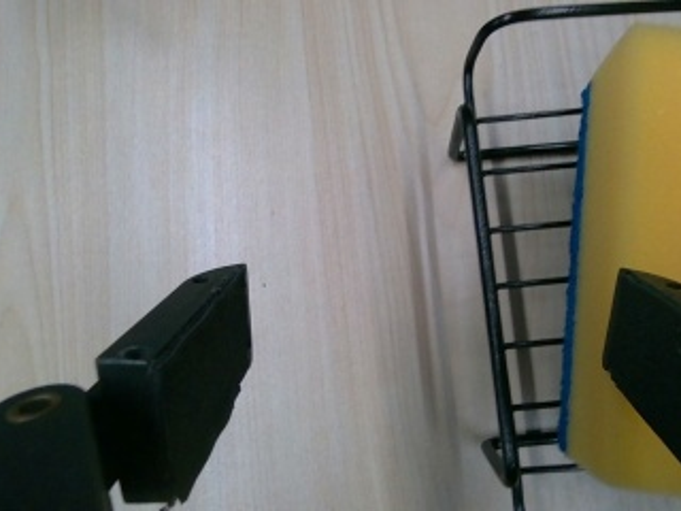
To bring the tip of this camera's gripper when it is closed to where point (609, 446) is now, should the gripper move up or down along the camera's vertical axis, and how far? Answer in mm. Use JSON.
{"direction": "down", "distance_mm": 38}

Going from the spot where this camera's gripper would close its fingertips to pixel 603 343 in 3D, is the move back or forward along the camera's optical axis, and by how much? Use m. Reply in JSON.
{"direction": "back", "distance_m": 0.018}

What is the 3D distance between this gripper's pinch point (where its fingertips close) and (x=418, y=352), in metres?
0.06

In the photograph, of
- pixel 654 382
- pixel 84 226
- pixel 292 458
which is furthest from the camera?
pixel 84 226

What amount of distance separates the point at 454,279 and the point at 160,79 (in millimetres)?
142

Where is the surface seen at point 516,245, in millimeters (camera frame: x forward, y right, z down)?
(168, 66, -4)

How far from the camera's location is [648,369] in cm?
7.5

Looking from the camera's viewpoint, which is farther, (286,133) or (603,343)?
(286,133)

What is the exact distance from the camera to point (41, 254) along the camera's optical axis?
0.19 metres

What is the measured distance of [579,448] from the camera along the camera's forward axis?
112 mm

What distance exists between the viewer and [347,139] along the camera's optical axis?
18.2 cm

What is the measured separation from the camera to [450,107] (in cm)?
17.9

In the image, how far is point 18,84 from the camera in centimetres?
20.1

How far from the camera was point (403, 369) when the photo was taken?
16.7cm

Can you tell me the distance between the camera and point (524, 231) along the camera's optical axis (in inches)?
6.65

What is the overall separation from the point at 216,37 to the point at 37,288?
0.398ft

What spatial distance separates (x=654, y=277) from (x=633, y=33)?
0.227ft

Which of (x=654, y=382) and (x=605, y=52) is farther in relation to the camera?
(x=605, y=52)

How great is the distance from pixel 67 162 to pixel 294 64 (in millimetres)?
99

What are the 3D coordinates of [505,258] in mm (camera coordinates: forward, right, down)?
(168, 62, 1)

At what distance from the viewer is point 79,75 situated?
19.8 centimetres

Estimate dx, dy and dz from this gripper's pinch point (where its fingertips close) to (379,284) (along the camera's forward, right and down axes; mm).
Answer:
(61, -4, 4)

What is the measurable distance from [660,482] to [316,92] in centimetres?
16.7

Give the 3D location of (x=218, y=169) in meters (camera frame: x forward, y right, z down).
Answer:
(0.186, -0.047, -0.034)

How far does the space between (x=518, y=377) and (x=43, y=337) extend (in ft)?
0.58

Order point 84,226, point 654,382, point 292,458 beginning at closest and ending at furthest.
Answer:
1. point 654,382
2. point 292,458
3. point 84,226
